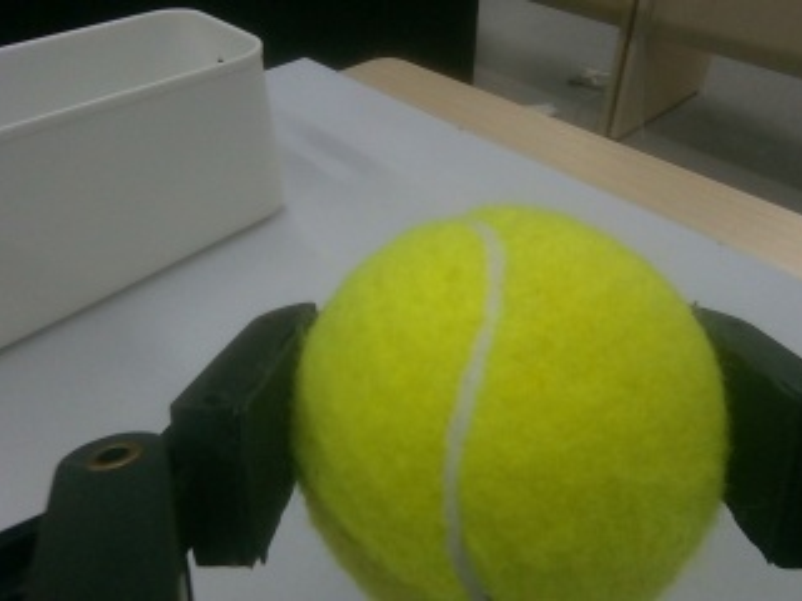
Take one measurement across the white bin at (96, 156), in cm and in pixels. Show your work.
Actual span: about 13.3 cm
Opposite edges: (47, 39), (106, 293)
Span in pixels = sqrt((106 - 47)^2 + (293 - 39)^2) = 261 px
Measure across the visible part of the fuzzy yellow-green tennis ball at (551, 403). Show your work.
Actual span: about 6.0 cm
Opposite edges: (296, 403), (723, 403)
Span in pixels = 723 - 296 = 427 px
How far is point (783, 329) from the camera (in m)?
0.26
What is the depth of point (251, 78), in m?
0.27
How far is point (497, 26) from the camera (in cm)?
255.7
